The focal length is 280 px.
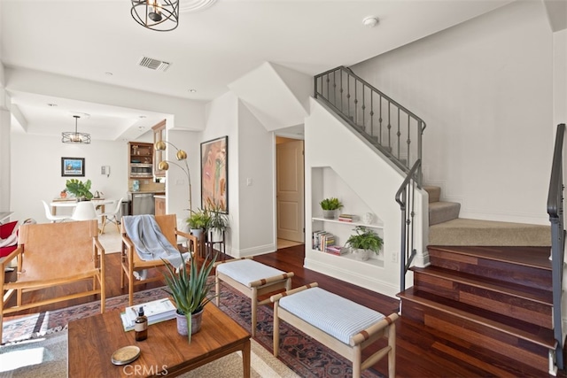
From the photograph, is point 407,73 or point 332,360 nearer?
point 332,360

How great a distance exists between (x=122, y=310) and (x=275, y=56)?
3.14m

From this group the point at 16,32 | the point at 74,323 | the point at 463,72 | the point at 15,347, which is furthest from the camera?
the point at 463,72

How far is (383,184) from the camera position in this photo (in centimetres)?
320

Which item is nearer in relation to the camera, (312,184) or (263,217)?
(312,184)

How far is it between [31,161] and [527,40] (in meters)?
10.4

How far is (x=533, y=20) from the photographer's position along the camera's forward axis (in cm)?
298

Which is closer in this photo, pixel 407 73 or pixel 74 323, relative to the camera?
pixel 74 323

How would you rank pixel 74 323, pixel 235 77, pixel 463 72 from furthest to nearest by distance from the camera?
pixel 235 77 → pixel 463 72 → pixel 74 323

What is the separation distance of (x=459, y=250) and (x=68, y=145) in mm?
9587

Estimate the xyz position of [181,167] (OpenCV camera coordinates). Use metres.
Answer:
(-2.04, -0.42, 5.57)

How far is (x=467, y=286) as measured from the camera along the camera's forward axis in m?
2.38

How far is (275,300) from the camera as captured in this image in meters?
2.05

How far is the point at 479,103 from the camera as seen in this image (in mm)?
3342

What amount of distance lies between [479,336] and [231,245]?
3.62 meters

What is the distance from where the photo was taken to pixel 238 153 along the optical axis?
4.64m

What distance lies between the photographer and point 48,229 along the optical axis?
283 centimetres

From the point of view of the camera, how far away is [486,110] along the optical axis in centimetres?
329

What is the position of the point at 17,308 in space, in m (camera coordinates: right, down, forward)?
(-2.23, 1.00, 2.34)

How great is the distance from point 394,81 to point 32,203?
9.25 metres

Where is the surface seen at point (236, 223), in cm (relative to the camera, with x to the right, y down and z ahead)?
(-79, 58, 467)

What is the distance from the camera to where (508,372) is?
184cm

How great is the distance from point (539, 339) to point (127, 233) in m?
4.02
